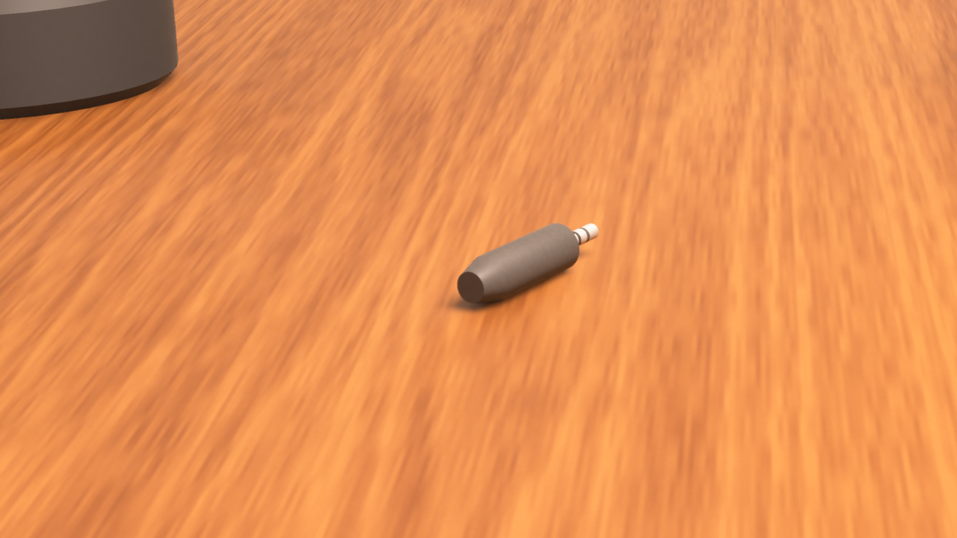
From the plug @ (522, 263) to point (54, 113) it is 24 cm.
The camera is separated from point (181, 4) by 90 cm.
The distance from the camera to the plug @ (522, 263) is 53 cm.
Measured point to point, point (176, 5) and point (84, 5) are 17 cm apart.
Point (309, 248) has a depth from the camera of 58 cm.
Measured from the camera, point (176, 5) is 90 cm away.
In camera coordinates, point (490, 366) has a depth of 49 cm.
